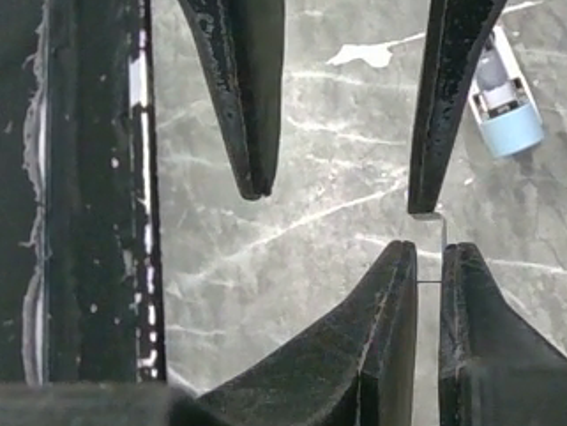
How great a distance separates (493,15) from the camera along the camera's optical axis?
115 mm

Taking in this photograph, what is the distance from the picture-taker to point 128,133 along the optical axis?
0.45m

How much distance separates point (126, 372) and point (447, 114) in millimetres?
309

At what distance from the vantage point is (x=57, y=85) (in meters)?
0.48

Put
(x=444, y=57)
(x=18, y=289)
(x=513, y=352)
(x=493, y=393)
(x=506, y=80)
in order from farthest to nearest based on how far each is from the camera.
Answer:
(x=18, y=289) > (x=506, y=80) > (x=444, y=57) > (x=513, y=352) > (x=493, y=393)

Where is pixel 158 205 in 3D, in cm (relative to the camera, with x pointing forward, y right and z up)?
(42.6, -6.3, 0.4)

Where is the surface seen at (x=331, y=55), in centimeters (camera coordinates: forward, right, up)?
(40.7, 2.6, 8.3)

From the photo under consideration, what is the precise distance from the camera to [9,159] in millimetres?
470

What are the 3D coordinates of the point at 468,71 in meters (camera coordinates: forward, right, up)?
(0.123, 0.030, 0.023)

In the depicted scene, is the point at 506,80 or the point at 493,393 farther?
the point at 506,80

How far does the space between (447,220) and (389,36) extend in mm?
106

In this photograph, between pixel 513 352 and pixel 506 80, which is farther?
pixel 506 80

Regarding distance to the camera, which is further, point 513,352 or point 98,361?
point 98,361

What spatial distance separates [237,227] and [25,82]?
6.62 inches

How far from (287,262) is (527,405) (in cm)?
35.3

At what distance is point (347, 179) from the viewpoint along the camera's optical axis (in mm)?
383

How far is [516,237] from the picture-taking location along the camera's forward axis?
0.34m

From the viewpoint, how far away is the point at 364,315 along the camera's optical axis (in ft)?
0.35

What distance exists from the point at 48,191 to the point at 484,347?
39.5 centimetres

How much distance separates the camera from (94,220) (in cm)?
43.9

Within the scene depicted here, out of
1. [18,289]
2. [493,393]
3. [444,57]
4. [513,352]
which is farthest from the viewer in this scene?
[18,289]

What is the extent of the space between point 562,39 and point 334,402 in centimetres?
32.4

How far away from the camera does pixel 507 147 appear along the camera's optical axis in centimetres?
28.2
